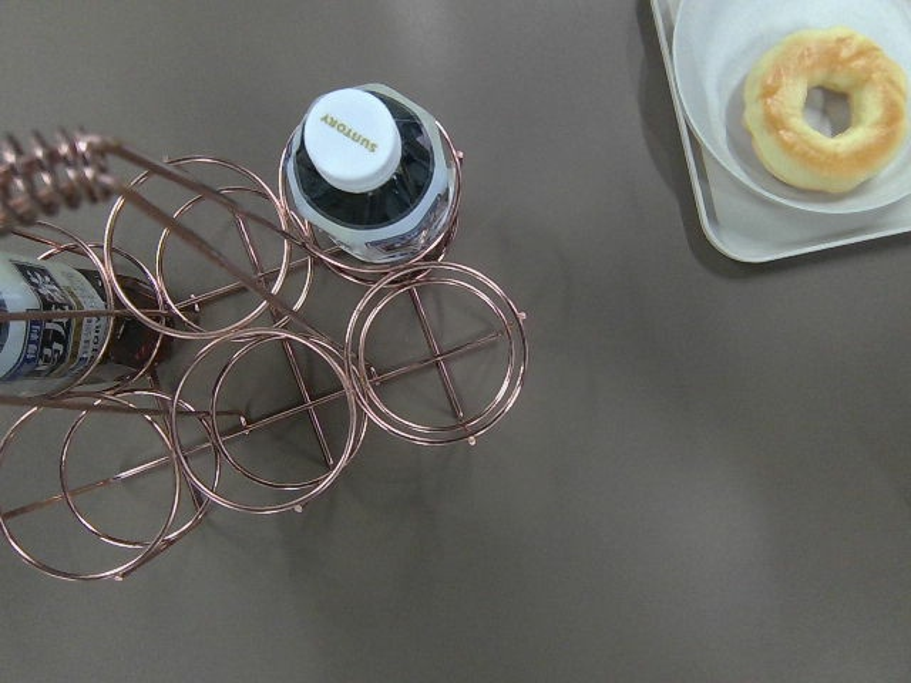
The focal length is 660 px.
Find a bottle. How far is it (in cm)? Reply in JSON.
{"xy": [367, 167], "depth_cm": 21.4}
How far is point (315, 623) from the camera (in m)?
0.417
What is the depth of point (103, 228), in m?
0.421
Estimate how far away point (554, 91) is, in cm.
43.5
